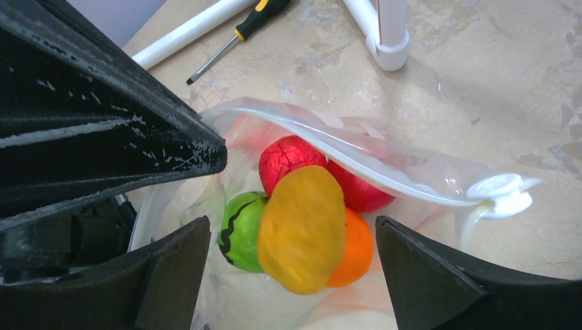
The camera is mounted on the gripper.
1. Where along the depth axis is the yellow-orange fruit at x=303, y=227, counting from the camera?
19.9 cm
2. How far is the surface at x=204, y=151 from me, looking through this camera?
10.2 cm
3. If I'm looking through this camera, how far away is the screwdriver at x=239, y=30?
40.3 cm
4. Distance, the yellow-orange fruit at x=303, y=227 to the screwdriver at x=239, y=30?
31.6 cm
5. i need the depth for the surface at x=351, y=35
37.3 cm
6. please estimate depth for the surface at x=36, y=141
7.5 cm
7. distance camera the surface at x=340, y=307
30.7 cm
